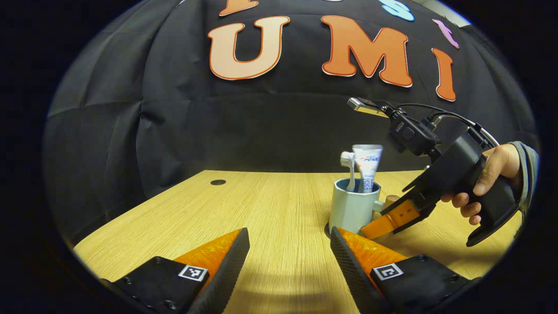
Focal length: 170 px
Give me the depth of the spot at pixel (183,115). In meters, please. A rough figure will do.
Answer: About 0.52 m
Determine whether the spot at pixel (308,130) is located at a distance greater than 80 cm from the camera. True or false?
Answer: False
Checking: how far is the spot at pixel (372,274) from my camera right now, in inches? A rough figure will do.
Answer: About 2 in
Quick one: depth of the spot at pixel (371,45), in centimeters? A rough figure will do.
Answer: About 39 cm
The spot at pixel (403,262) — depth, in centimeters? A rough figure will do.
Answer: About 6 cm
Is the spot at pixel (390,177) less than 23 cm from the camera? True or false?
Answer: False
